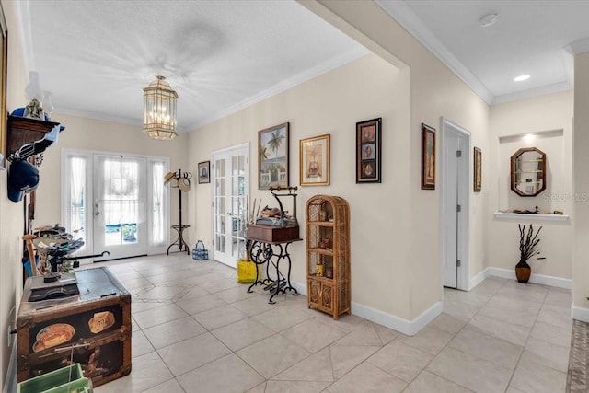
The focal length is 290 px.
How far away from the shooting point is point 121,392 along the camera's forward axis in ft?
6.23

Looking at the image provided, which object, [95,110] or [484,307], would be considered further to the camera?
[95,110]

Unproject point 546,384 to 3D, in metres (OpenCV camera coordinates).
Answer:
(1.70, 1.27, 1.96)

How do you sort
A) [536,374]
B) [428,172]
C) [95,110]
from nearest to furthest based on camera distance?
[536,374] → [428,172] → [95,110]

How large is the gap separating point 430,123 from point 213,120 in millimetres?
3984

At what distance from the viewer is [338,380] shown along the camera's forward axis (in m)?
2.01

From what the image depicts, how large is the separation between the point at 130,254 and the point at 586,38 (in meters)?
7.35

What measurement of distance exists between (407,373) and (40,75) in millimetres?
5158

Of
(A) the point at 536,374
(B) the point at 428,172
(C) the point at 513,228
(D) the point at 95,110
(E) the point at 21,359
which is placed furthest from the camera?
(D) the point at 95,110

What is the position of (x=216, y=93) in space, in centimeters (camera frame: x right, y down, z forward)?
(-116, -153, 433)

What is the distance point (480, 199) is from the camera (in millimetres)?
4254

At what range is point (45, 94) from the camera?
1831 mm

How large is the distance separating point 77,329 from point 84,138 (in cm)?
463

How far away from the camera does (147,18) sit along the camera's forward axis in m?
2.50

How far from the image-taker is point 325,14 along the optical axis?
187 cm

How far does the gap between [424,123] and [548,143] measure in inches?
104

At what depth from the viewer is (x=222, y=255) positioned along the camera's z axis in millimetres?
5375

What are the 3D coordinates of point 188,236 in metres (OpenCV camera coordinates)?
(-2.38, 0.91, 6.50)

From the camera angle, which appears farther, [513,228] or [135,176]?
[135,176]

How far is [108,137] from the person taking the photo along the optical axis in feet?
18.3

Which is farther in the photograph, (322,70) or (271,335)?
(322,70)

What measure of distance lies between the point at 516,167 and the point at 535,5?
2730mm

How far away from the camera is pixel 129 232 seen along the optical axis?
5.86 metres
